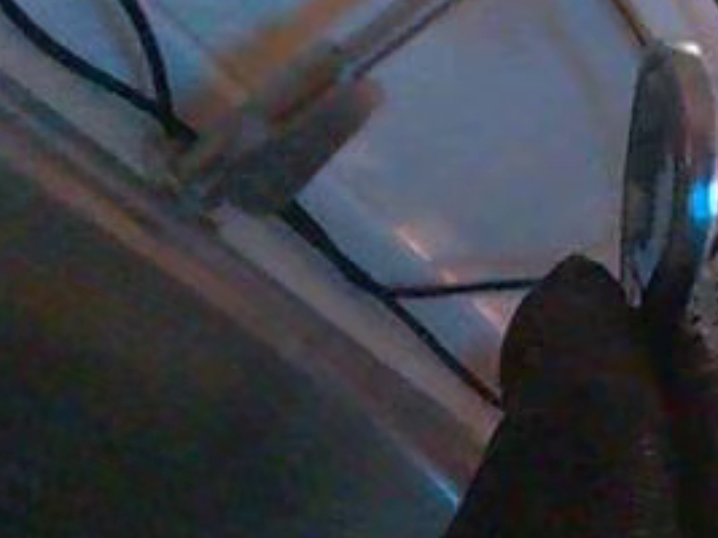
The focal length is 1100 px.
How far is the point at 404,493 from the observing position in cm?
50.9

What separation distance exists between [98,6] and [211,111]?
64mm

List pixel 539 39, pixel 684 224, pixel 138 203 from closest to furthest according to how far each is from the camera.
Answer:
pixel 684 224 → pixel 138 203 → pixel 539 39

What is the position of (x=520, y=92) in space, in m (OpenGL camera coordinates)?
(0.079, 0.085, -0.526)

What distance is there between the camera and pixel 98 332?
0.42 m

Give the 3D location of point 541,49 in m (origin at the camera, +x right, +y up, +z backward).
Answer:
(0.087, 0.104, -0.511)

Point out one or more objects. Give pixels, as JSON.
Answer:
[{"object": "metal spoon", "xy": [668, 170]}]

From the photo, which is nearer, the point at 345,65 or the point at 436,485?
the point at 345,65

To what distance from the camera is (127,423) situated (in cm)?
44.9

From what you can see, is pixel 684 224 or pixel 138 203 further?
pixel 138 203

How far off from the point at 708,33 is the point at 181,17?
24.0 cm

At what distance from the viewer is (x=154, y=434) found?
456 millimetres

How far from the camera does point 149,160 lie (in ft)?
1.46

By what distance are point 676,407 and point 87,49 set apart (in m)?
0.40

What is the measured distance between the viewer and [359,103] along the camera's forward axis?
42.4 centimetres

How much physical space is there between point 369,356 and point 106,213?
6.37 inches

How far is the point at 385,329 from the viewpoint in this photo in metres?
0.56

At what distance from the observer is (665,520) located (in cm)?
6.2
